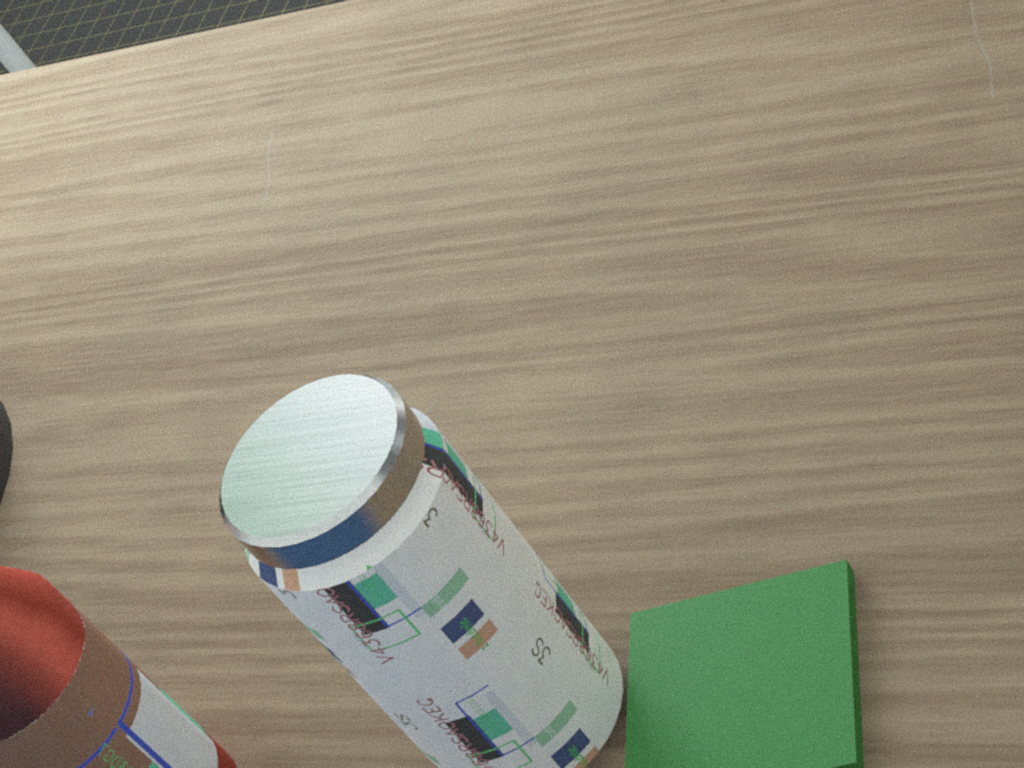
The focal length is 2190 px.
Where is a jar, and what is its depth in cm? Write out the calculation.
Pixel: (418, 580)
Edges: (336, 659), (510, 521)
Apparent size = sqrt((510 - 336)^2 + (659 - 521)^2) = 222 px
Physical size: about 6.7 cm
Distance from the camera = focal length * physical size / apparent size = 2190 * 6.7 / 222 = 66.1 cm
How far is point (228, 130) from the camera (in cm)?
106.8
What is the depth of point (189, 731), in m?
0.757
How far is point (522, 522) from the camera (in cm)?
79.5
